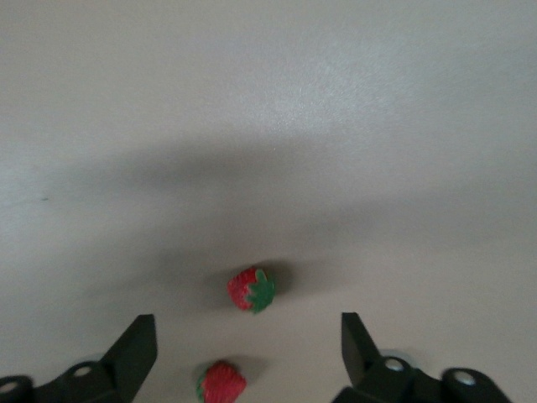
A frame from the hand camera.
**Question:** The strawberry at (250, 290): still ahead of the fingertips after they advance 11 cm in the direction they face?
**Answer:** No

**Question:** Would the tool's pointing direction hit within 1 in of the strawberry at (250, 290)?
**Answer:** Yes

